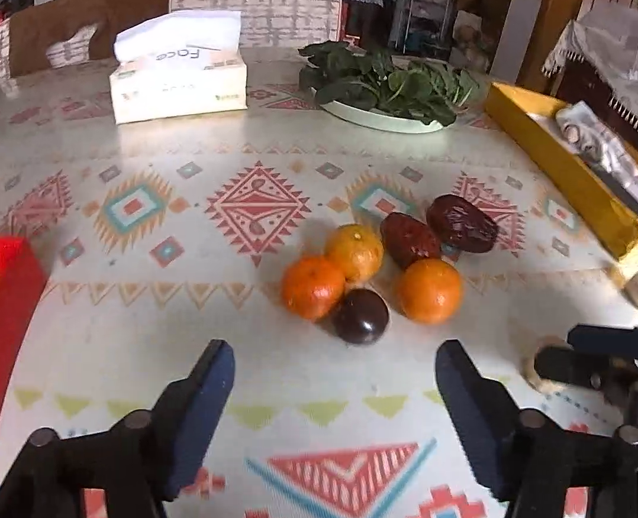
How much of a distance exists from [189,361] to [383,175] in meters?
0.209

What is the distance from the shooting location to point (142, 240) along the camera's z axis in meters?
0.213

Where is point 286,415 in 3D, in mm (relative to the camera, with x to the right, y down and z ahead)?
(-15, 70, 151)

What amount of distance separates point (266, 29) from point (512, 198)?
0.699 metres

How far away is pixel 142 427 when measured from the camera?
0.075 meters

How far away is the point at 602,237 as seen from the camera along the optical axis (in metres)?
0.267

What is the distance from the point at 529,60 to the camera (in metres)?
2.114

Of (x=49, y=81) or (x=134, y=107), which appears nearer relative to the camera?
(x=134, y=107)

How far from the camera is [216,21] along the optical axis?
11.79 inches

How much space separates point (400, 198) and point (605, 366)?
0.190 m

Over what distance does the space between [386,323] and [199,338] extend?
0.093 metres

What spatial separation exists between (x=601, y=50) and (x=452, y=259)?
1669mm

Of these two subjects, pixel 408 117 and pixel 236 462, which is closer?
pixel 236 462

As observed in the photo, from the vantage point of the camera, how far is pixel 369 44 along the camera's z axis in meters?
3.406

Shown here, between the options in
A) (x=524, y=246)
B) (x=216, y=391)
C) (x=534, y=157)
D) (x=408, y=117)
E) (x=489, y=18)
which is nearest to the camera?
(x=216, y=391)

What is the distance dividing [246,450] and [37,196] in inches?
10.21

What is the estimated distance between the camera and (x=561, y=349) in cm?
14.5

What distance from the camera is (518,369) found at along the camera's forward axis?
176mm

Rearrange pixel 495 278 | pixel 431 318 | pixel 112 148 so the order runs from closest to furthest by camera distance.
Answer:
pixel 431 318, pixel 495 278, pixel 112 148

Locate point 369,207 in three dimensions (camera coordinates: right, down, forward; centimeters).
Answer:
(3.6, -3.7, 25.9)

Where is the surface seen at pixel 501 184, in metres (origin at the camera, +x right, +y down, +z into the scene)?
(0.172, -0.070, 0.308)

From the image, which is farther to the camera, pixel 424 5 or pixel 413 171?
pixel 424 5

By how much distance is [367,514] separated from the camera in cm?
12.3
